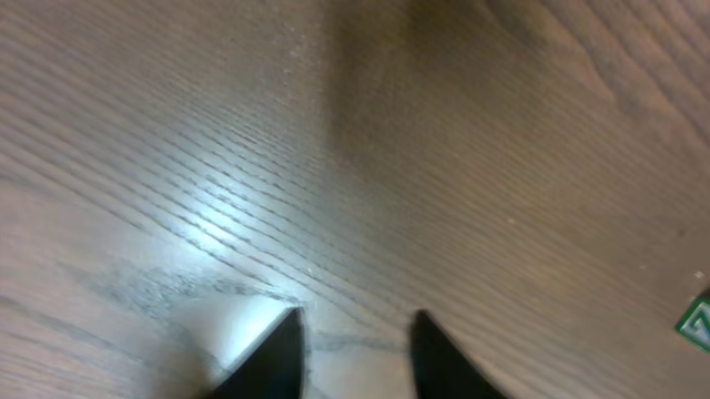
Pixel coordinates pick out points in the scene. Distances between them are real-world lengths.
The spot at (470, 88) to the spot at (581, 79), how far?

6.2 centimeters

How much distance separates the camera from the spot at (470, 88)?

18.5 centimeters

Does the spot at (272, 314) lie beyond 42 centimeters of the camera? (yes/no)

no

